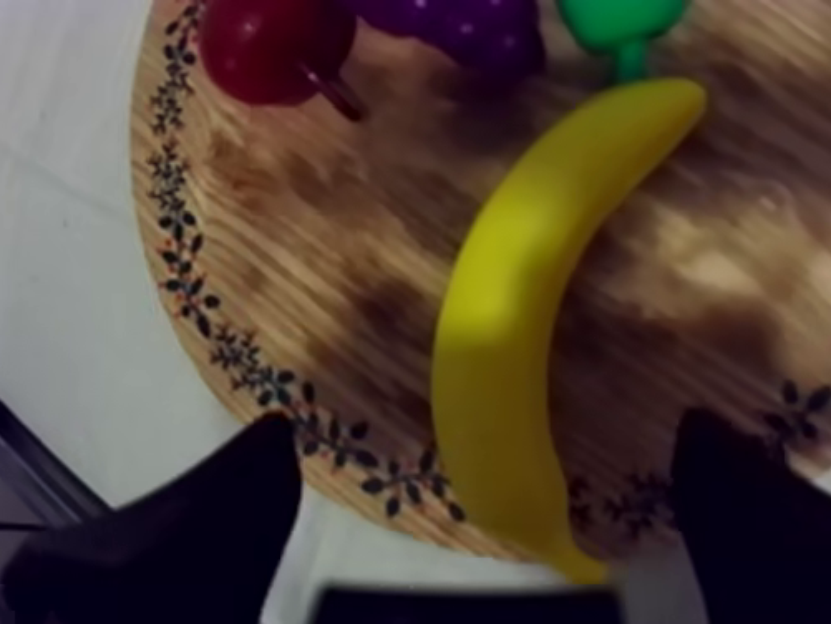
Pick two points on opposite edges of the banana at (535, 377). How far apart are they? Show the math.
Real span: about 12.4 cm
Opposite edges: (501, 541), (594, 99)
Span in pixels = sqrt((594 - 501)^2 + (541 - 99)^2) = 452 px
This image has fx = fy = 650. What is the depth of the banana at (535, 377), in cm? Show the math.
Depth = focal length * real span / span in pixels = 650 * 12.4 / 452 = 17.8 cm
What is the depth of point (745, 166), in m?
0.177
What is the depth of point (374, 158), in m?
0.205
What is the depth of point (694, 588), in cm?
19.9
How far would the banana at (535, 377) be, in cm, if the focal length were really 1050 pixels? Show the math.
Depth = focal length * real span / span in pixels = 1050 * 12.4 / 452 = 28.8 cm
